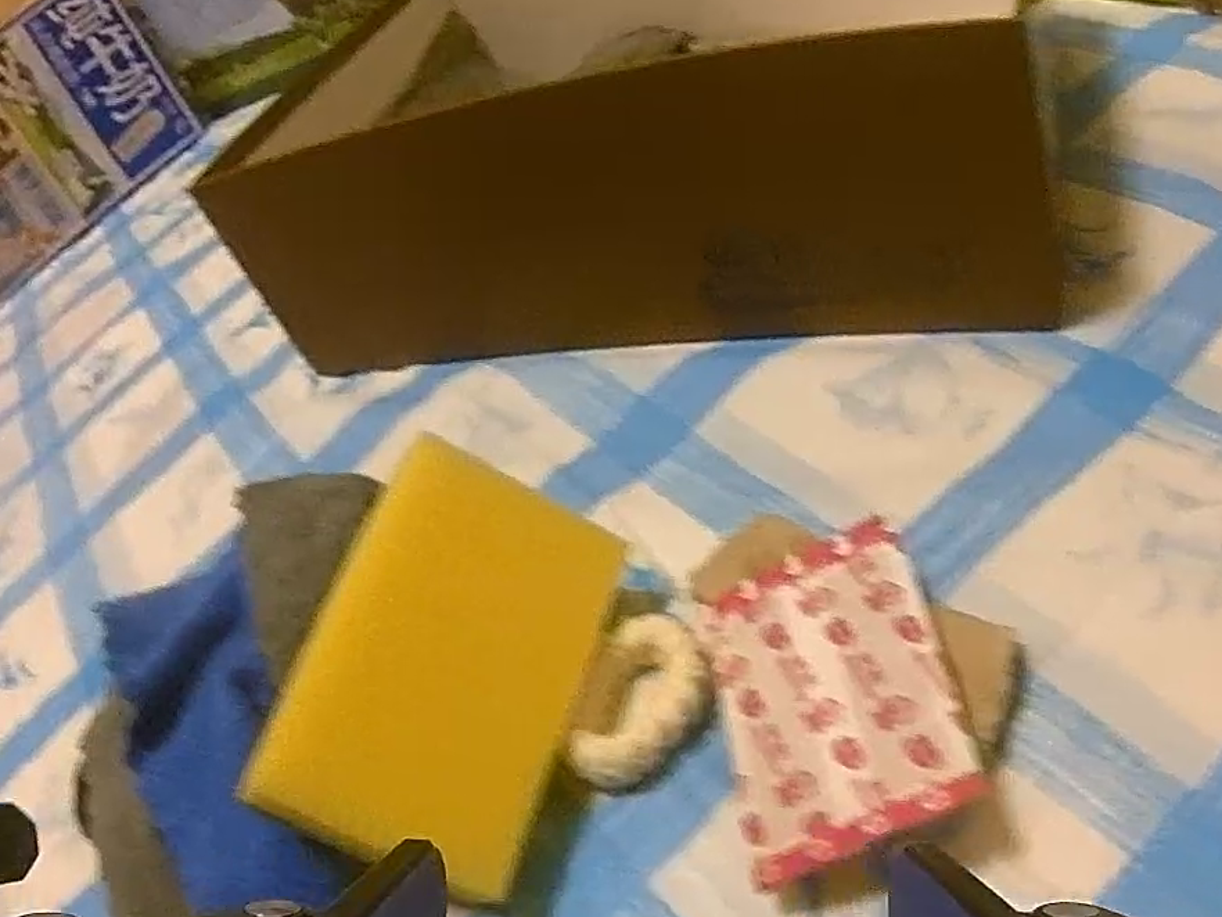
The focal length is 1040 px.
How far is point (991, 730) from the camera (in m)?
0.243
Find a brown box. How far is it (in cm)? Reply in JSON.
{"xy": [672, 238], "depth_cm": 34.6}
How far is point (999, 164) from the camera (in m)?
0.283
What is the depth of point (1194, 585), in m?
0.257
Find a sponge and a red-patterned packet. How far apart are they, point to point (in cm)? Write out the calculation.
Sponge: pixel (437, 668), depth ≈ 25.7 cm
Red-patterned packet: pixel (838, 696), depth ≈ 24.6 cm
Offset across the image ≈ 9.9 cm
Depth offset = 25.7 - 24.6 = 1.1 cm
Distance = √(offset across the image² + depth offset²) = √(9.9² + 1.1²) = 10.0 cm
